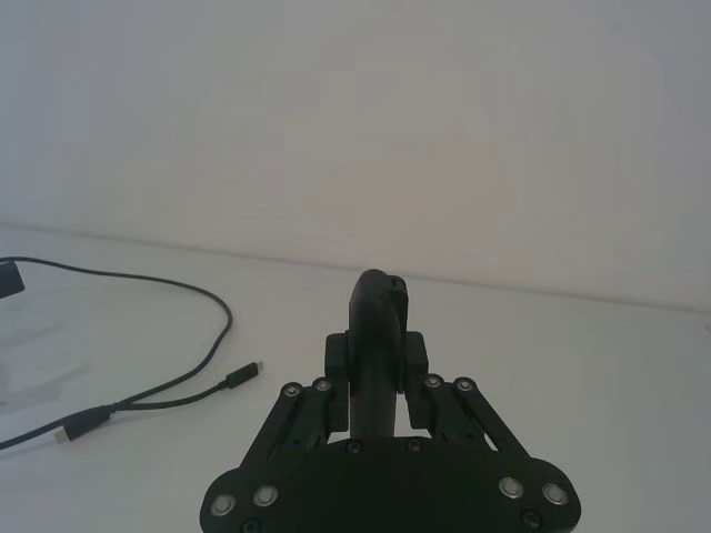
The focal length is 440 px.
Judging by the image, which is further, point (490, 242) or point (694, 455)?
point (490, 242)

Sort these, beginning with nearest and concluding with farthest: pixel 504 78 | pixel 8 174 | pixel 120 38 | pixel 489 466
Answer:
1. pixel 489 466
2. pixel 504 78
3. pixel 120 38
4. pixel 8 174

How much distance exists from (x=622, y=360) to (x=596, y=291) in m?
0.14

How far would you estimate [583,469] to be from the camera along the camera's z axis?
308mm

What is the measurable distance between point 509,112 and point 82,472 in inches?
19.81

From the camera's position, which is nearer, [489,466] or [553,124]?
[489,466]

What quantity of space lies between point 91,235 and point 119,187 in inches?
3.65

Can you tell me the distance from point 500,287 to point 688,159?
0.24 metres

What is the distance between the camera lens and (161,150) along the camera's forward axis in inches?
23.41

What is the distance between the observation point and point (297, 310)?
484 mm

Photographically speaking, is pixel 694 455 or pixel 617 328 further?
pixel 617 328

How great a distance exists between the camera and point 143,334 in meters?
0.44

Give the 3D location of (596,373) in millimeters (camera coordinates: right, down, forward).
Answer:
(221, 100, 402)

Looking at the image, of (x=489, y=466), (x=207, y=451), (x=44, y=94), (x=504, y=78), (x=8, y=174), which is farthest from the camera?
(x=8, y=174)

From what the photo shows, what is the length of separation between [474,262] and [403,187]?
13.3cm

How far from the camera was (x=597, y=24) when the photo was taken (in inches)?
16.51

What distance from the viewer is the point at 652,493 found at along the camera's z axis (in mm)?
292

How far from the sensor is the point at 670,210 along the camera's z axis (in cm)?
47.7

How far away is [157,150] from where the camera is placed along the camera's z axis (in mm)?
596

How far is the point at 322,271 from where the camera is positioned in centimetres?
55.9

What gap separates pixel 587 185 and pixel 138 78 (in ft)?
1.85

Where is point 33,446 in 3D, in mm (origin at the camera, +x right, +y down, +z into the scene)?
(-239, 134, 319)

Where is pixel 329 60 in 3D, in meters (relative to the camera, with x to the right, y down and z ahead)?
(-0.032, -0.233, 0.492)
